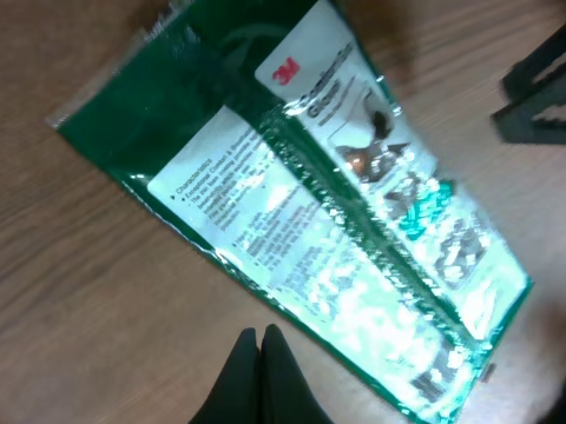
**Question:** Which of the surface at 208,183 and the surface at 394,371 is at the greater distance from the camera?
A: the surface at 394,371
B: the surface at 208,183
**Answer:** A

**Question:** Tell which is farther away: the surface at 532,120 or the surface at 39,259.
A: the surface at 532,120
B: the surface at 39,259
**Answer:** A

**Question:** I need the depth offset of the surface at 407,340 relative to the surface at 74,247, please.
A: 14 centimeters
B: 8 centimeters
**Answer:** B

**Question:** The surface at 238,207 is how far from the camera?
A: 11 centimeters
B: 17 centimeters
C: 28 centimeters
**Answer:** B

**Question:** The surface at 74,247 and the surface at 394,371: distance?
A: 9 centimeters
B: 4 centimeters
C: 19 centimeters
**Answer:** C

